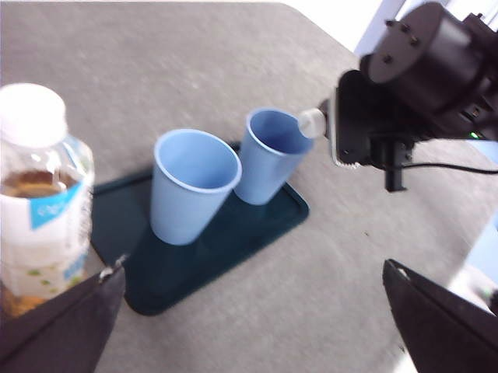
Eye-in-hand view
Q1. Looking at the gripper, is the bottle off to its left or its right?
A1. Left

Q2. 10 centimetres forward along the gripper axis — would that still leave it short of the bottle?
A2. No

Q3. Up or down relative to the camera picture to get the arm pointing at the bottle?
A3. Up

